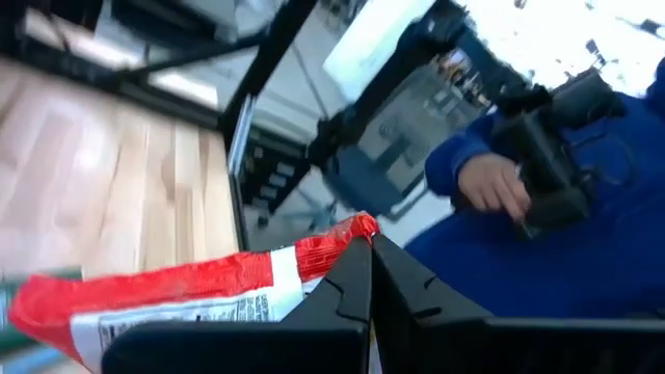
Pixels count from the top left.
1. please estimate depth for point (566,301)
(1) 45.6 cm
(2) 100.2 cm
1
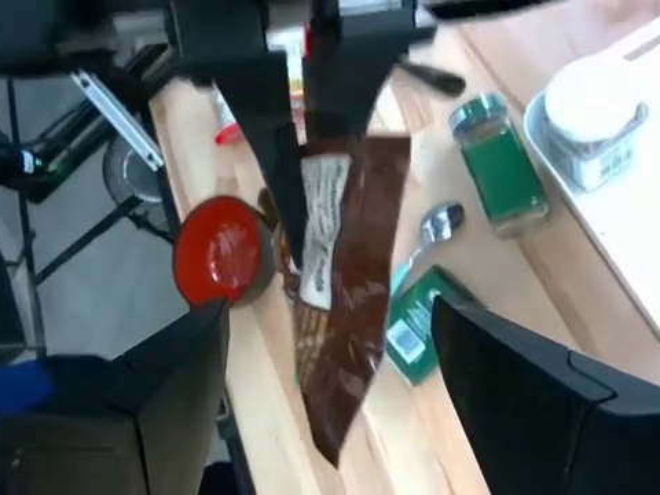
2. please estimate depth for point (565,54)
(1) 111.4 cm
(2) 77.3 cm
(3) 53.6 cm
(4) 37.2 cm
4
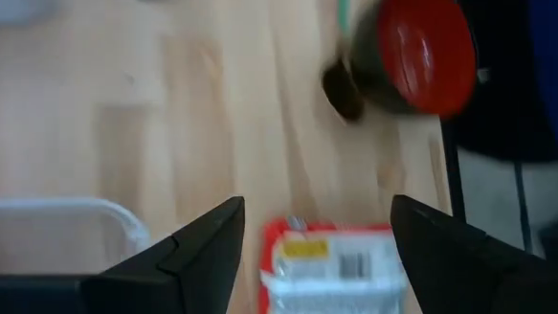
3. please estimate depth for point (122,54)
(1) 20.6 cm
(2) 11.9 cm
1
